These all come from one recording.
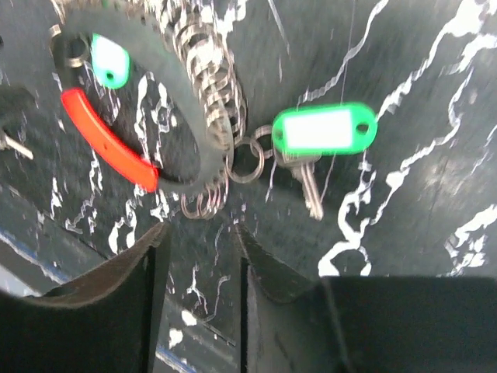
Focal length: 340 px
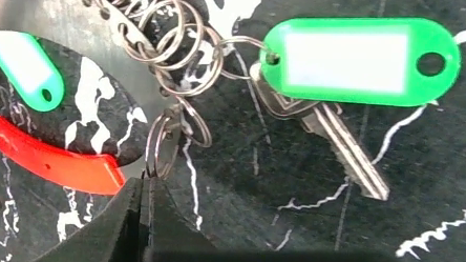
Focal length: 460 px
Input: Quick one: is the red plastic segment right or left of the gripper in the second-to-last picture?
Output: Left
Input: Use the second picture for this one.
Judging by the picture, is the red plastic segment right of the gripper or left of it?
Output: Left
